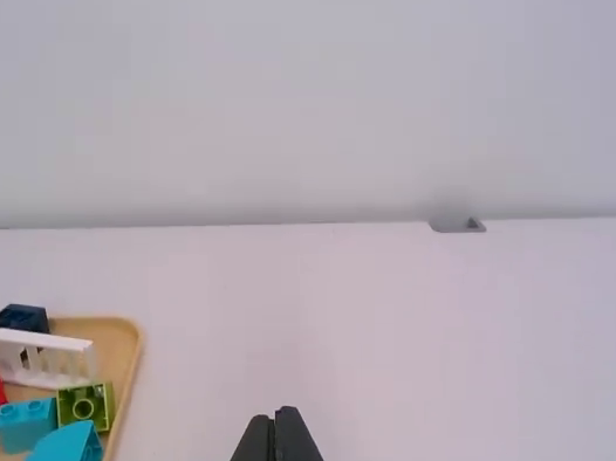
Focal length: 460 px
**Question:** How far laterally do the gripper fingers have to travel to be aligned with the teal block at 24,424?
**Answer:** Left 15.5 cm.

**Question:** From the fingertips, how far forward (along the gripper axis) is the teal block at 24,424?
**Answer:** 14.2 cm.

